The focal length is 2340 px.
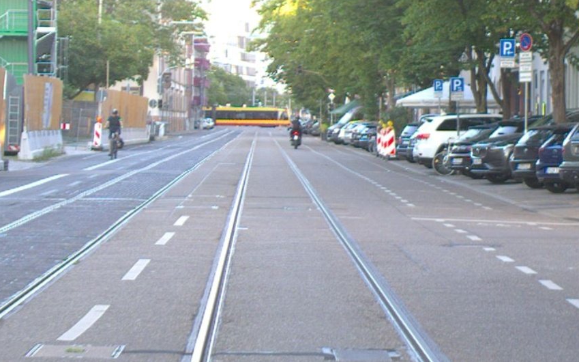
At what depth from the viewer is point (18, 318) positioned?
16538 millimetres

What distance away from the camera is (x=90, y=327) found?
626 inches

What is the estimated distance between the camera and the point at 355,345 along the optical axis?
1508 centimetres

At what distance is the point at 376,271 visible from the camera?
21.9m

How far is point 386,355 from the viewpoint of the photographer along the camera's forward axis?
565 inches

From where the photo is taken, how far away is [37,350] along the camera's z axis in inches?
566

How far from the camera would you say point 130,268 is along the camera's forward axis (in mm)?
21775

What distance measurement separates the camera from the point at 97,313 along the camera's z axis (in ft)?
55.9
